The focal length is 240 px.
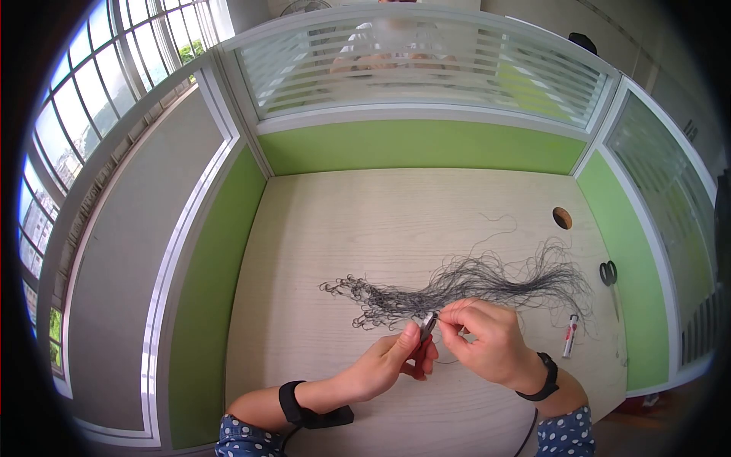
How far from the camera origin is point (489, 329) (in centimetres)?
17.0

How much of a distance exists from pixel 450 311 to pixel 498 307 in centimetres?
4.7

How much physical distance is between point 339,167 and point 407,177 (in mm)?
145

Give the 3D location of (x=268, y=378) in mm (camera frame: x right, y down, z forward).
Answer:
(-173, 234, 284)

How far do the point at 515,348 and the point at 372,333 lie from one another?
0.212m

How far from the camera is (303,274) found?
37.6 cm

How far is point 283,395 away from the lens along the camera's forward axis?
200mm

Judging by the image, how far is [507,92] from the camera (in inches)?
27.72

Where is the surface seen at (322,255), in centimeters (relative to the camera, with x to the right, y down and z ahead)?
(-9.6, 4.4, 39.3)

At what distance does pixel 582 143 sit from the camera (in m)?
0.382

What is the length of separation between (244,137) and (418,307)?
1.450 ft

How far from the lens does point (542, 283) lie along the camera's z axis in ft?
1.092

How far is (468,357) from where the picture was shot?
186 mm

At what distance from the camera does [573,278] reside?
1.073 ft

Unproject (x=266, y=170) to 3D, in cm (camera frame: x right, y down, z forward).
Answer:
(-25.6, -13.6, 48.1)

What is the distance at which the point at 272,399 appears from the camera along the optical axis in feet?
0.661

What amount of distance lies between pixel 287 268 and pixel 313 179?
0.203 meters

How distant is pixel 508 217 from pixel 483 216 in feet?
0.187
